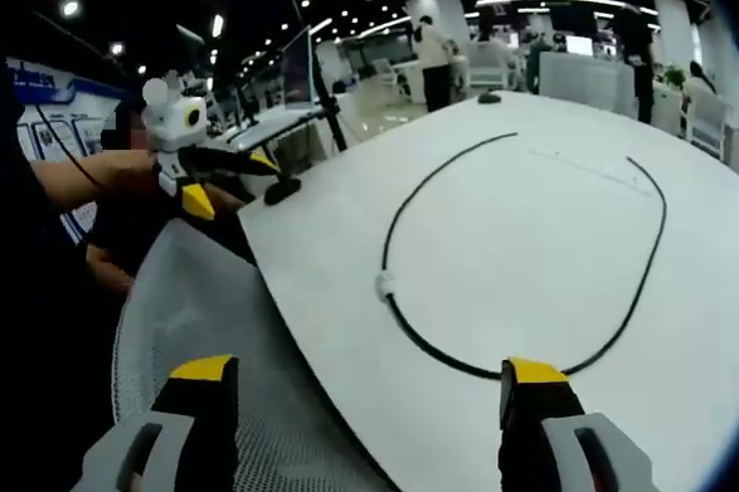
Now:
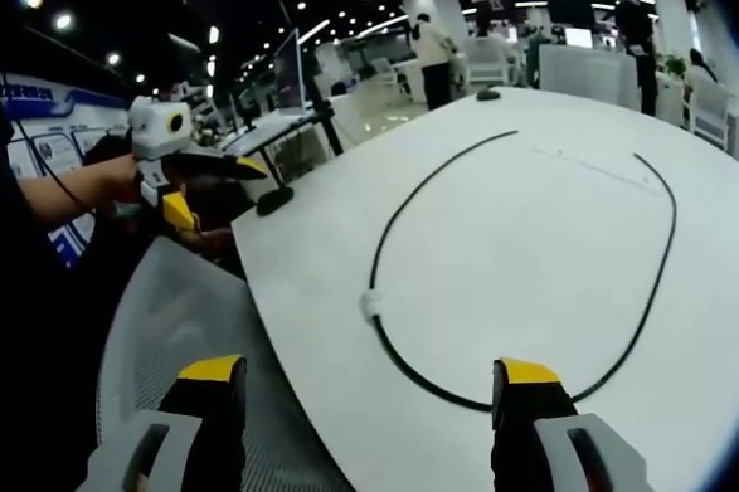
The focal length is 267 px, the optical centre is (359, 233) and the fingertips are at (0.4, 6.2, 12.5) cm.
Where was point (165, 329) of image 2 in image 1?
[182, 308]
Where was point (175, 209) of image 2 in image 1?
[195, 200]
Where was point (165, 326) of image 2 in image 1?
[182, 305]
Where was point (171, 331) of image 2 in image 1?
[188, 310]
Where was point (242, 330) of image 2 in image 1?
[255, 310]
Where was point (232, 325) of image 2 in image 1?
[246, 306]
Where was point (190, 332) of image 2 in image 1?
[207, 312]
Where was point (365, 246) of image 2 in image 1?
[374, 234]
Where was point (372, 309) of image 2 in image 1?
[385, 288]
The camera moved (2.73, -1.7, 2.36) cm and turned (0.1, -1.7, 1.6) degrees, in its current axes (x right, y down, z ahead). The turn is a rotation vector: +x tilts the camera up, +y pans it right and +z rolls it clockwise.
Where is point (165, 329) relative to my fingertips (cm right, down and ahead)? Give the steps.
In image 1: (182, 308)
Lens distortion: too large to triangulate
Depth ≈ 22.4 cm
Right of the camera ≈ -21.5 cm
Down from the camera ≈ 10.6 cm
Offset = (right, down, depth) - fingertips = (-21.5, 10.6, 22.4) - (0.4, 6.2, 12.5) = (-21.9, 4.4, 9.9) cm
Would closing now pinch that exact spot? no
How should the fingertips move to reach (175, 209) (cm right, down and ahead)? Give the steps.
In image 1: (195, 200)
Lens distortion: too large to triangulate
Depth ≈ 22.1 cm
Right of the camera ≈ -18.4 cm
Down from the camera ≈ -2.4 cm
Offset = (right, down, depth) - fingertips = (-18.4, -2.4, 22.1) - (0.4, 6.2, 12.5) = (-18.8, -8.6, 9.6) cm
Would closing now pinch that exact spot? no
